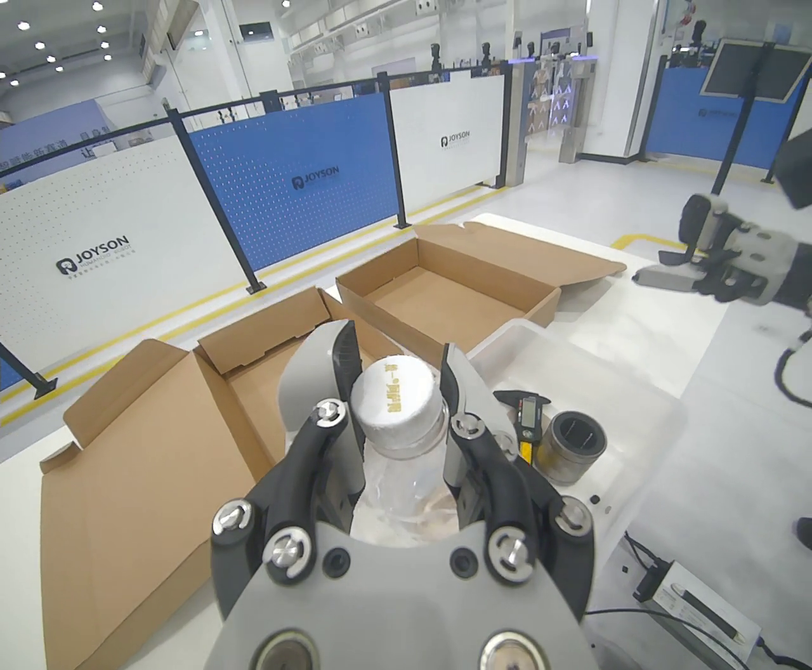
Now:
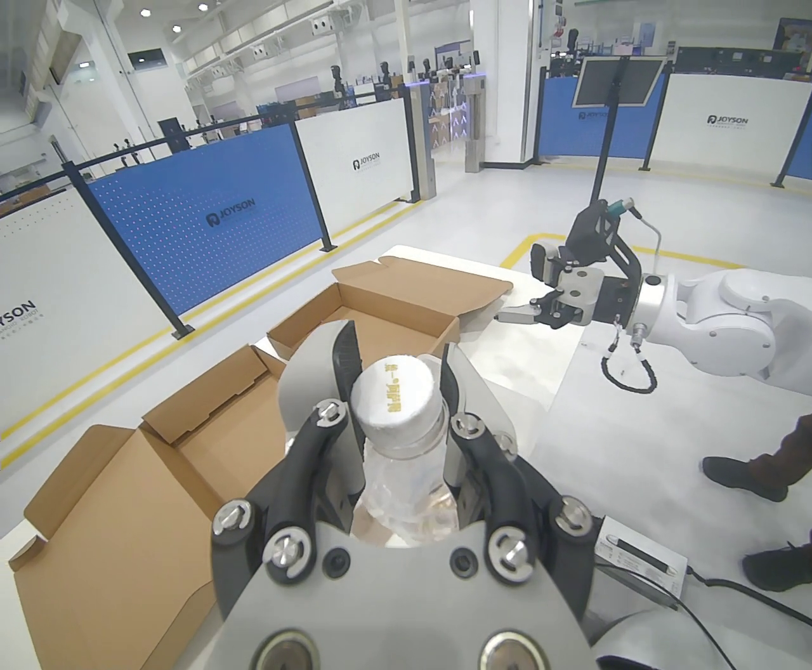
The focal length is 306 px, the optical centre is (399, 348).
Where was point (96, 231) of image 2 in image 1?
[190, 180]
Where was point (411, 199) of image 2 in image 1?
[495, 184]
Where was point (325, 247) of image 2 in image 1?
[399, 224]
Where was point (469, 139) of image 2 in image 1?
[569, 127]
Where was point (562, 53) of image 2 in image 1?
[683, 48]
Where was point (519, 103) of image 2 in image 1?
[633, 91]
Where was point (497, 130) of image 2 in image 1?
[602, 119]
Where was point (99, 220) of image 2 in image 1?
[194, 170]
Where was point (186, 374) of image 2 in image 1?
hidden
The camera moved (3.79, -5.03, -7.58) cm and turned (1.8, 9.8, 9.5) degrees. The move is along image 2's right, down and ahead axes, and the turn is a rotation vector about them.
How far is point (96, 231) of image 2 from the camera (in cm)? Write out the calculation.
Same point in image 1: (190, 180)
Lens distortion: too large to triangulate
Estimated depth ≈ 165.2 cm
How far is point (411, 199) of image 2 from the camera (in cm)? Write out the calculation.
Same point in image 1: (495, 184)
Lens distortion: small
With the camera's turn undone = (495, 184) rotated by (-1.8, -9.8, -9.5) degrees = (413, 192)
Disparity in y = 192 - 199 = -7 px, too small to triangulate
Estimated depth ≈ 357.5 cm
